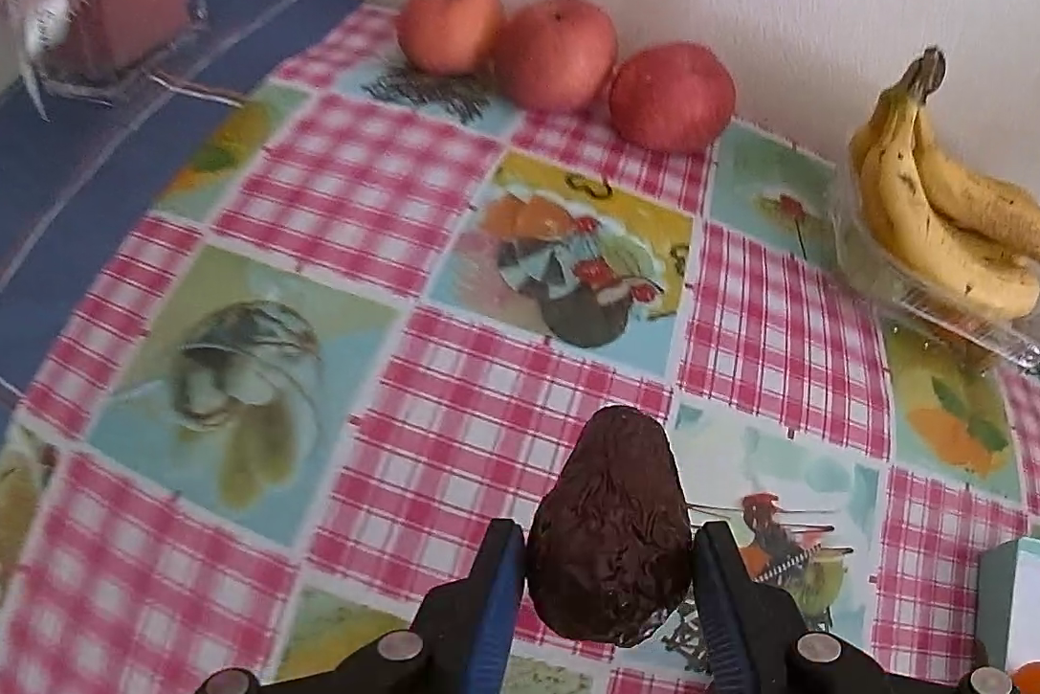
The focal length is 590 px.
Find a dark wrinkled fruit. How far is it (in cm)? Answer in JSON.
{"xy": [609, 542], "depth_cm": 11.1}
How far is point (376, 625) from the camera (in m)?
0.186
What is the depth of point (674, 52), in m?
0.310
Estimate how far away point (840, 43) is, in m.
0.334
